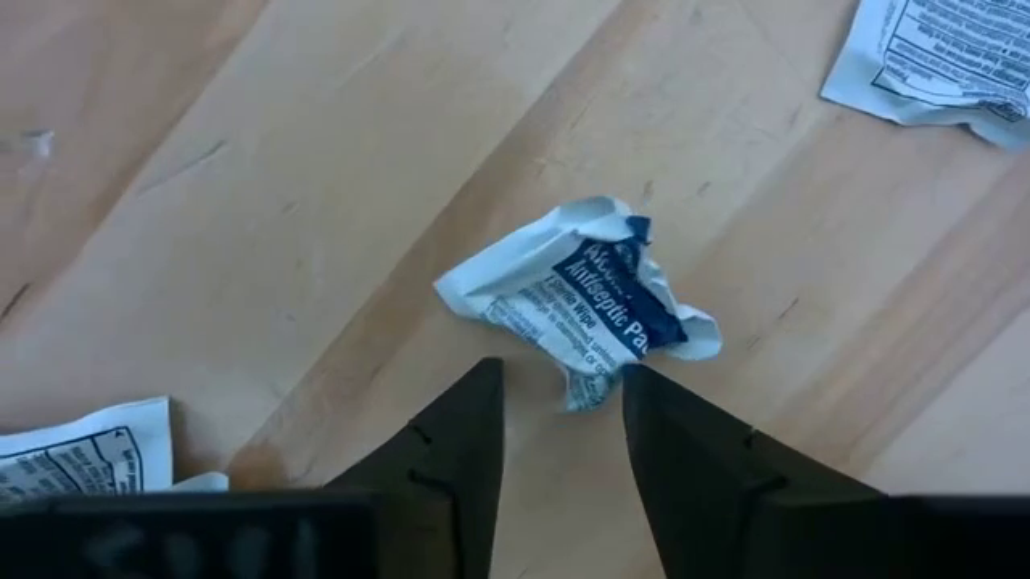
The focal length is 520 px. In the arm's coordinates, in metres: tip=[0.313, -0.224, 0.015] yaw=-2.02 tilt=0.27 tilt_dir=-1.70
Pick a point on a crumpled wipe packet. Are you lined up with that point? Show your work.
Crumpled wipe packet: at (583, 301)
Where the gripper would land: (563, 379)
Gap right in the image ≈ 0.002 m
Gap up in the image ≈ 0.020 m
Image right, in the arm's axes = (cos(yaw), sin(yaw)) = (cos(-2.02), sin(-2.02)) = (-0.434, -0.901)
Image up, in the arm's axes = (-sin(yaw), cos(yaw)) = (0.901, -0.434)
Move = gap right · image right + gap up · image up = 0.002 · (-0.434, -0.901) + 0.020 · (0.901, -0.434) = (0.017, -0.010) m
Target = tip + move = (0.313, -0.224) + (0.017, -0.010) = (0.330, -0.234) m
Distance to move = √(0.017² + (-0.010)²) = 0.01972 m
Lined up (within 0.02 m)? 0.01972 < 0.02, so yes
